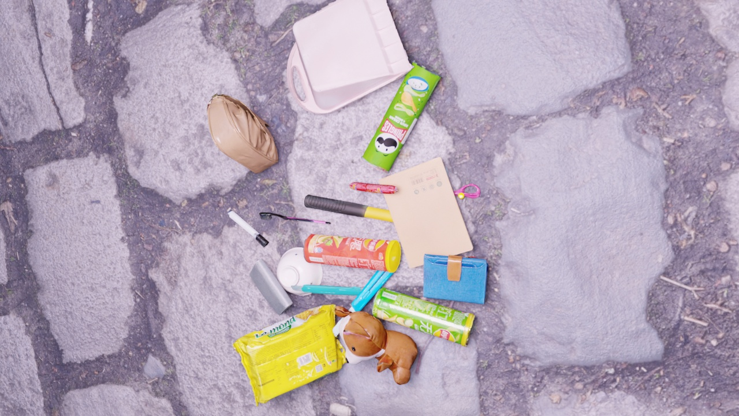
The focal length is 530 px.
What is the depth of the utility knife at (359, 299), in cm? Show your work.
Edges: (385, 271), (333, 332)
Real size across the line of sight ~ 18.3 cm
Size in pixels = sqrt((385 - 333)**2 + (332 - 271)**2) = 80 px
Distance = focal length * real size / size in pixels = 530 * 18.3 / 80 = 121.2 cm
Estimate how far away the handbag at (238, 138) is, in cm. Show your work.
Edges: (207, 104), (276, 163)
Real size across the line of sight ~ 20.3 cm
Size in pixels = sqrt((276 - 207)**2 + (163 - 104)**2) = 91 px
Distance = focal length * real size / size in pixels = 530 * 20.3 / 91 = 118.2 cm
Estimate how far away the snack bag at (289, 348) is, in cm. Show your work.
Edges: (233, 346), (335, 306)
Real size across the line of sight ~ 24.8 cm
Size in pixels = sqrt((335 - 233)**2 + (346 - 306)**2) = 110 px
Distance = focal length * real size / size in pixels = 530 * 24.8 / 110 = 119.5 cm
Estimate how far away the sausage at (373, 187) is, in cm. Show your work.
Edges: (349, 186), (397, 190)
Real size across the line of sight ~ 10.7 cm
Size in pixels = sqrt((397 - 349)**2 + (190 - 186)**2) = 48 px
Distance = focal length * real size / size in pixels = 530 * 10.7 / 48 = 118.1 cm
